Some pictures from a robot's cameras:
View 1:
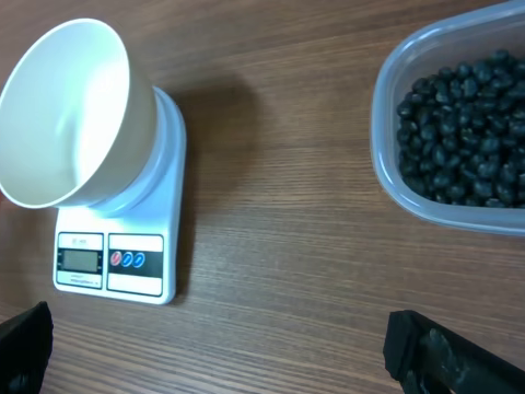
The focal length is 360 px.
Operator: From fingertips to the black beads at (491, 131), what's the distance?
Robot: 0.190m
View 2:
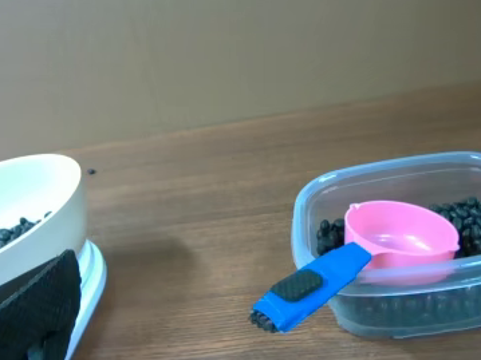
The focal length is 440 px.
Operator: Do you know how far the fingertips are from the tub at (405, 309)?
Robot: 0.189m
